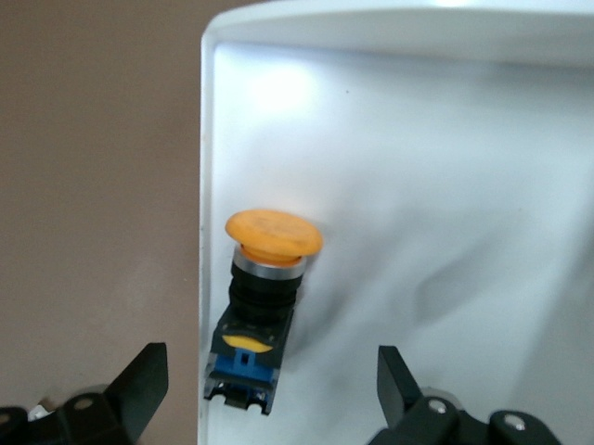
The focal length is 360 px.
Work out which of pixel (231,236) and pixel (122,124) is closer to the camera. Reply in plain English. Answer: Going with pixel (231,236).
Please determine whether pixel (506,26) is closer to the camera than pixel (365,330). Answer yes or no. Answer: Yes
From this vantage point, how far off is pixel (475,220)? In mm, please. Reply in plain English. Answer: It's about 169 millimeters away.
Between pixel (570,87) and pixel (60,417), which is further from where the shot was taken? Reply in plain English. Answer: I'd go with pixel (570,87).
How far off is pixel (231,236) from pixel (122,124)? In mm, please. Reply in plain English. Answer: Straight line: 283 millimeters.
